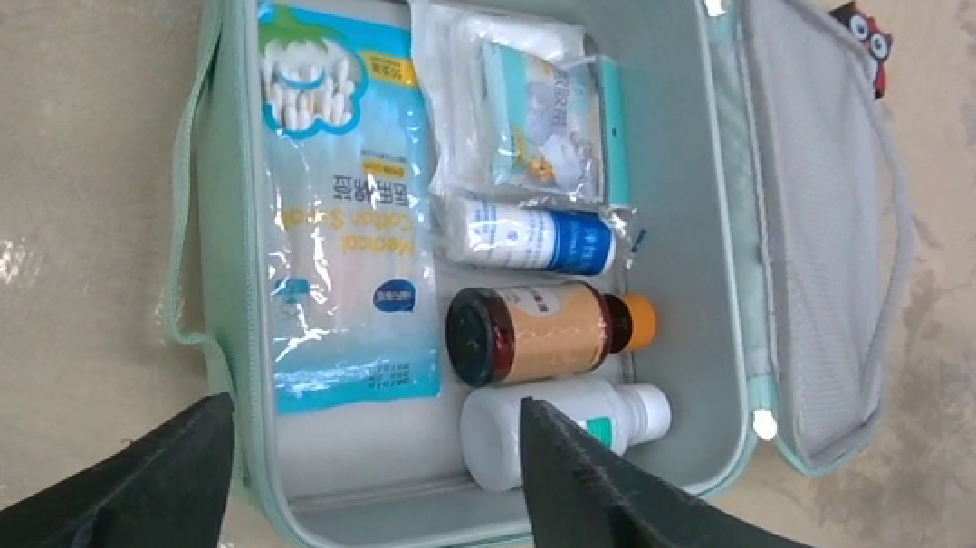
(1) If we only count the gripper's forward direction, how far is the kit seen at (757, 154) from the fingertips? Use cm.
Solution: 18.0cm
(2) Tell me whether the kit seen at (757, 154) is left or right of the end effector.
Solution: right
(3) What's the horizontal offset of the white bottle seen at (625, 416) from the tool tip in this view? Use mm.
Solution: 107mm to the right
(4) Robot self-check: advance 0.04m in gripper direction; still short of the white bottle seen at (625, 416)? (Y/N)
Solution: Y
